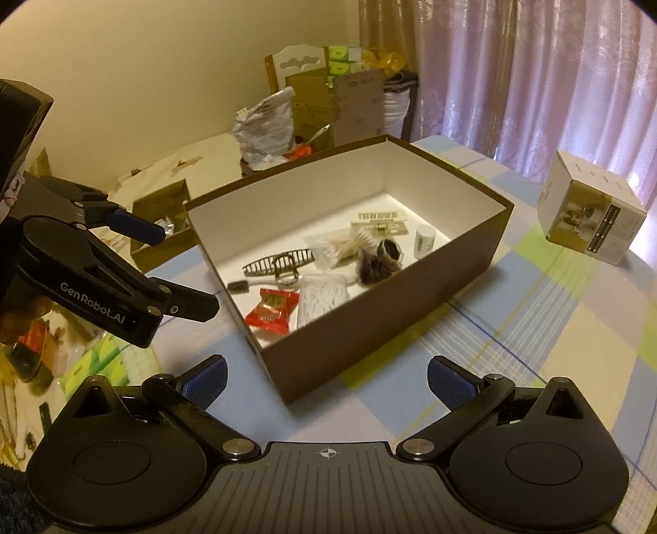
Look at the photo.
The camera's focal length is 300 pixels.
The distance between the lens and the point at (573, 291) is 36.0 centimeters.
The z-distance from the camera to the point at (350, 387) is 30.3 centimeters.
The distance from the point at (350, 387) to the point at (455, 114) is 153.1 centimeters.
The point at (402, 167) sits 46.1 centimeters from the camera.
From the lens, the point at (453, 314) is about 35.6 centimeters away.
